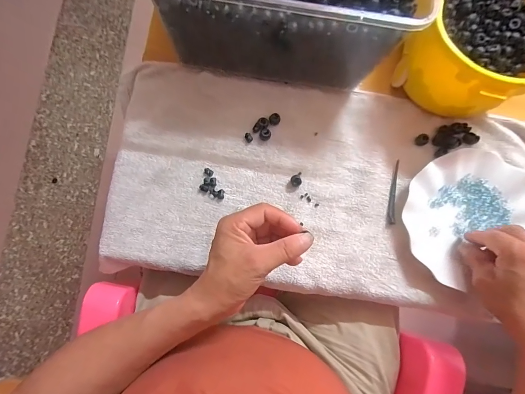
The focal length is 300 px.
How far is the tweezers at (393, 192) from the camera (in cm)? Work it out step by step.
Opposite edges: (396, 160), (392, 225)
Actual size parallel to the image plane ≈ 8.9 cm
Size in the image = √((396 − 392)² + (225 − 160)²) = 65 px
Depth = focal length × actual size / size in the image = 300 × 8.9 / 65 = 41.1 cm
